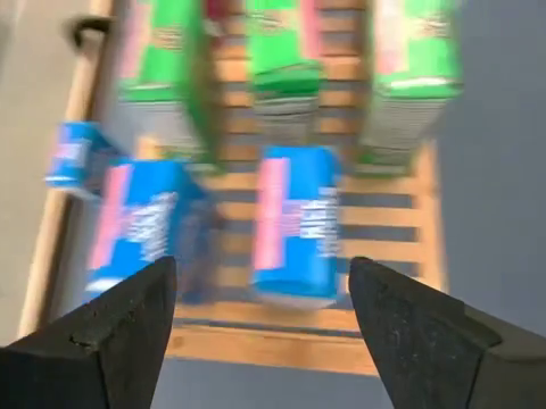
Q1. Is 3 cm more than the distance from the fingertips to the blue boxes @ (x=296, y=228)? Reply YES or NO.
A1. NO.

